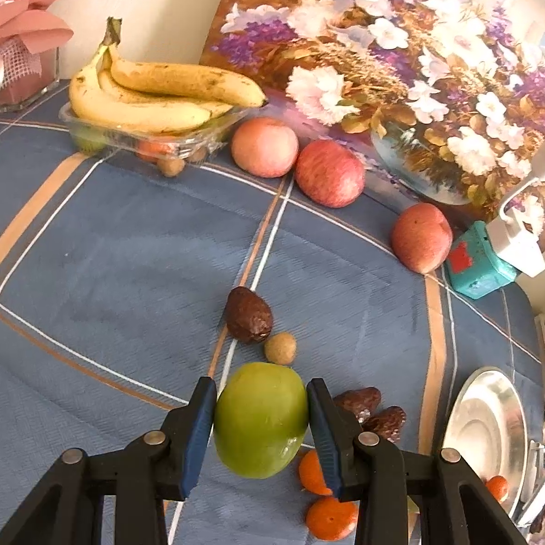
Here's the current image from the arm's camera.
If the small brown fruit at x=249, y=317 were turned to face the dark fruit at x=361, y=402, would it be facing to the left or right in the photo?
=> right
To group a napkin with the dark fruit at x=361, y=402, which side of the photo, left or right, should it be placed on?
=> right
If your eyes travel down the frame, which of the small brown fruit at x=249, y=317 or the dark fruit at x=361, y=402 is the final one they meet?
=> the dark fruit
For a narrow frame that holds only half the photo, right or left, which half should go in so the teal box at x=476, y=271 is included?
=> right
Measuring x from the photo's centre, increasing to the right, is the teal box at x=476, y=271's horizontal error negative or positive?
=> positive
